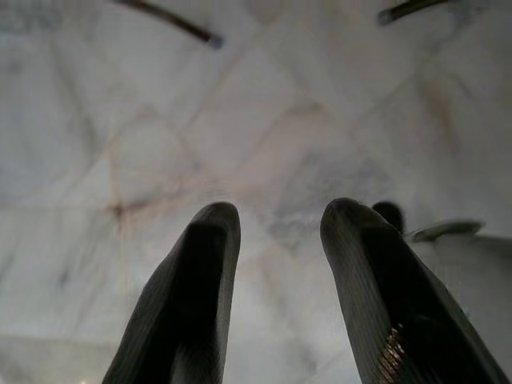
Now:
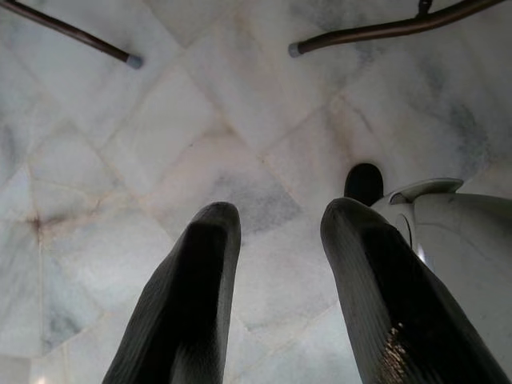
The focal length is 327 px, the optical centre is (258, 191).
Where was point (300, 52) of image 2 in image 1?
[391, 18]
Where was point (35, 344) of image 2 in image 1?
[119, 331]
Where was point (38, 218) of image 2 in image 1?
[119, 205]
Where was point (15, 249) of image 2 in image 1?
[97, 236]
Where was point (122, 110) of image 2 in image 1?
[202, 92]
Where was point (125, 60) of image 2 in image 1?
[205, 41]
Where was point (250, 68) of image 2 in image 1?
[335, 40]
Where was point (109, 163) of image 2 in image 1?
[190, 146]
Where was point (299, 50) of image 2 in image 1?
[390, 15]
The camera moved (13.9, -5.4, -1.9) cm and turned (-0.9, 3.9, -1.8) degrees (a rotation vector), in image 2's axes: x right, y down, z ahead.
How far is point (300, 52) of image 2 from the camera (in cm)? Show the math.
Match in image 1: (391, 18)
Lens distortion: small
Without the rotation = (391, 18) rotated by (0.9, -3.9, 1.8) degrees = (372, 20)
Parallax in x = 372 - 300 = 72 px
Pixels from centre = 372 - 258 = 114 px
Depth = (focal length * move right - pixels from centre * move ahead) / parallax = (327 * 13.9 - 114 * (-1.9)) / 72 = (4545.3 - (-216.6)) / 72 = 4761.9 / 72 = 66.1 cm
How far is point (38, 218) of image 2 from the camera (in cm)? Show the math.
Match in image 1: (119, 205)
Lens distortion: small
Without the rotation = (119, 205) rotated by (0.9, -3.9, 1.8) degrees = (92, 195)
Parallax in x = 92 - 38 = 54 px
Pixels from centre = 92 - 258 = -166 px
Depth = (focal length * move right - pixels from centre * move ahead) / parallax = (327 * 13.9 - (-166) * (-1.9)) / 54 = (4545.3 - 315.4) / 54 = 4229.9 / 54 = 78.3 cm
